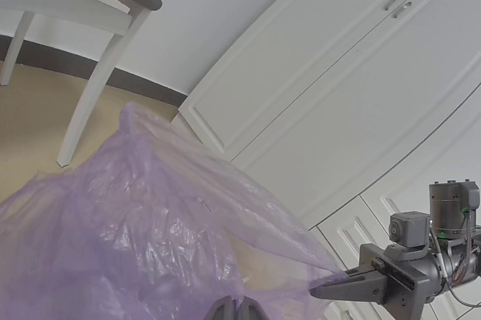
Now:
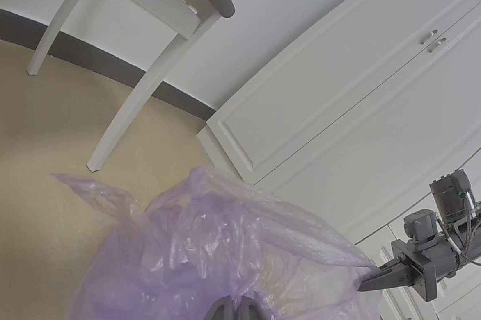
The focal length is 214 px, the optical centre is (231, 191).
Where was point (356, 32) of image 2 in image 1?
[317, 5]
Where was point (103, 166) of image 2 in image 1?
[73, 160]
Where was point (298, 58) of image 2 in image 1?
[260, 37]
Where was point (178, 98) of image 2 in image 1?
[148, 87]
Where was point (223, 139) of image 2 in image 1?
[194, 124]
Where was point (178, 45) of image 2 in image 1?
[116, 42]
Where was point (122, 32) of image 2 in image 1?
[85, 32]
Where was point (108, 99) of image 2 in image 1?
[77, 98]
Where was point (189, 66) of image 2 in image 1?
[156, 56]
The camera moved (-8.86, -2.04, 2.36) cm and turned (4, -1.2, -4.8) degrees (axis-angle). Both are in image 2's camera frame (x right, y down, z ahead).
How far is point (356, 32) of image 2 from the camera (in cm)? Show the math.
In image 1: (317, 5)
Lens distortion: too large to triangulate
Depth by eye: about 64.6 cm
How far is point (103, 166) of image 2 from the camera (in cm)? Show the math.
In image 1: (73, 160)
Lens distortion: too large to triangulate
Depth by eye: about 47.1 cm
